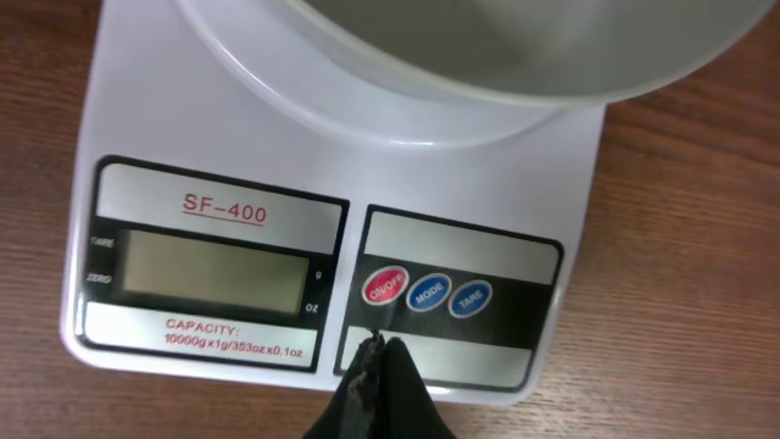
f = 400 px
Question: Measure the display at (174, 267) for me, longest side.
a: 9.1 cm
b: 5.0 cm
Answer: b: 5.0 cm

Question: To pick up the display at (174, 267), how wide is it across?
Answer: 1.7 cm

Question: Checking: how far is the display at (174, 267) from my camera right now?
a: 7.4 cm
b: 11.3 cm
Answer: b: 11.3 cm

